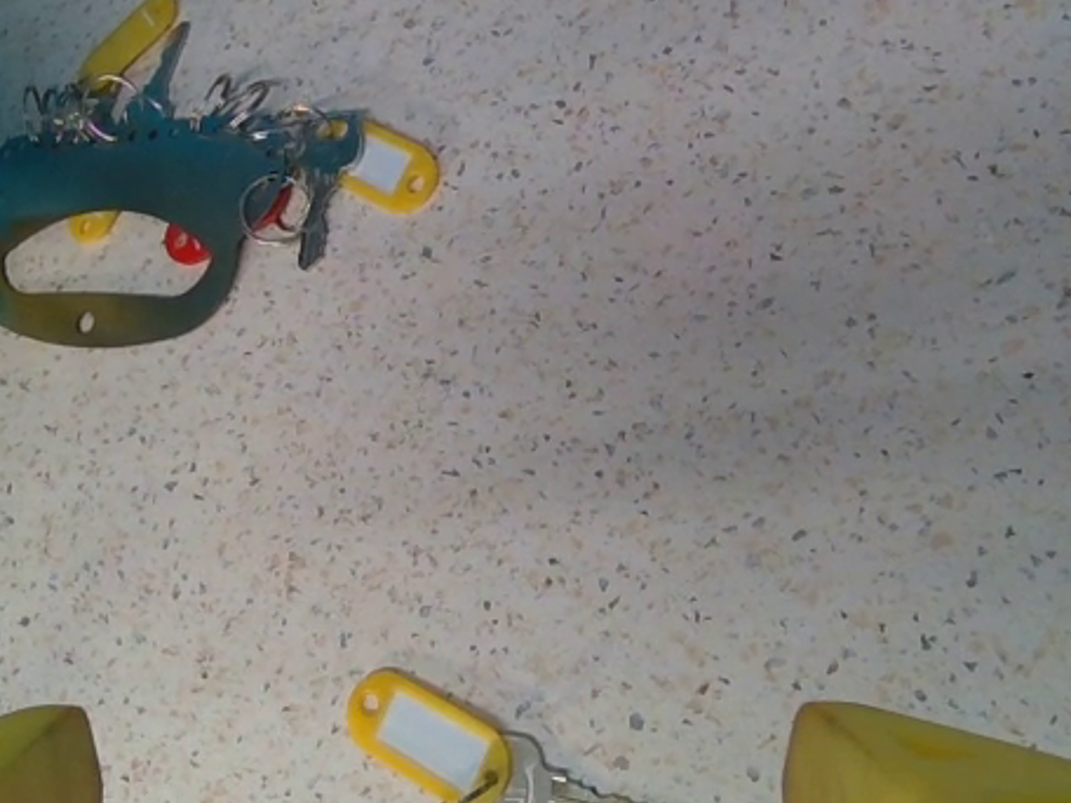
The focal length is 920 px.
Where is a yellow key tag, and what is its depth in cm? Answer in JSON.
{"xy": [409, 724], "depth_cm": 24.1}
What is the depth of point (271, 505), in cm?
27.8
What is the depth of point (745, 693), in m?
0.213
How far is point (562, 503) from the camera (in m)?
0.242
